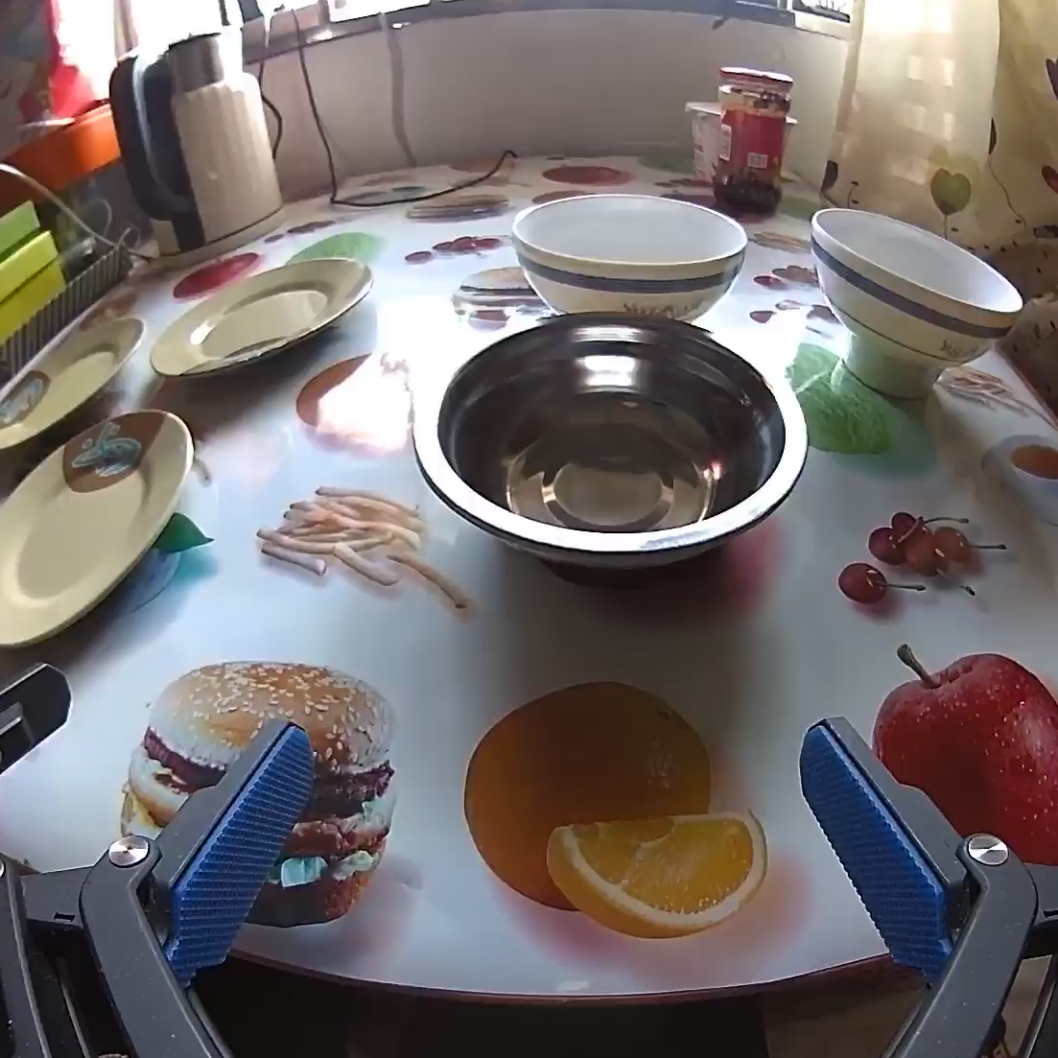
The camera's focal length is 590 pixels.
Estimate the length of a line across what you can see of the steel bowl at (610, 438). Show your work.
Actual size ≈ 12.6 cm
Edge pixels: (412, 442), (806, 442)
Apparent size = 806 - 412 = 394 px
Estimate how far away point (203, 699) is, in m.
0.165
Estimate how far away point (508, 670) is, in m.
0.171
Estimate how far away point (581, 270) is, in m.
0.221
